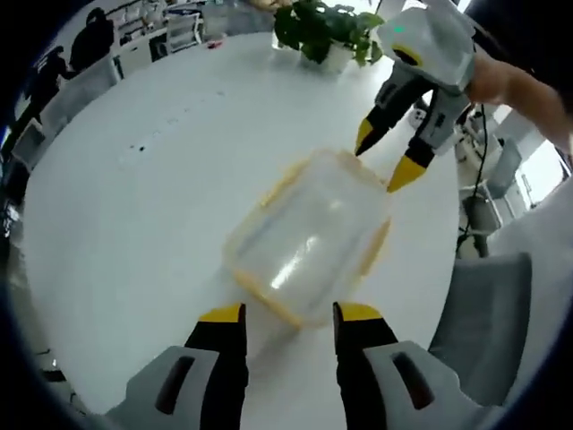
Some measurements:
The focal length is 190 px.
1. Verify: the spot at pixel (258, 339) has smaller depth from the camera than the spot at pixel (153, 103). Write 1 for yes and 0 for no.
1
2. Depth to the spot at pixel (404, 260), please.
9.6 in
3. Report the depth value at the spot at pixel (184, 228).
8.3 in
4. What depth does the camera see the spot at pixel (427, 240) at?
10.5 in
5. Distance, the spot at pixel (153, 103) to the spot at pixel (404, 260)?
24.0 in
